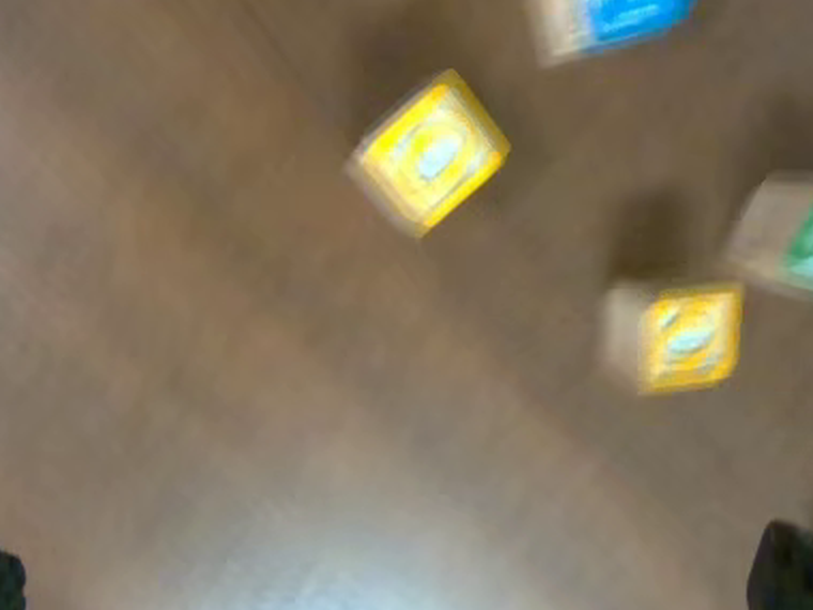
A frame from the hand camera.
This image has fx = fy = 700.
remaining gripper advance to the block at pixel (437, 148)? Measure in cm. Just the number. 13.5
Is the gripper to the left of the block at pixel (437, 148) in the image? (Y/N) Y
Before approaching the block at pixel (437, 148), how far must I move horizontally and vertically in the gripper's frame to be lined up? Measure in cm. right: 2.1 / up: 3.1
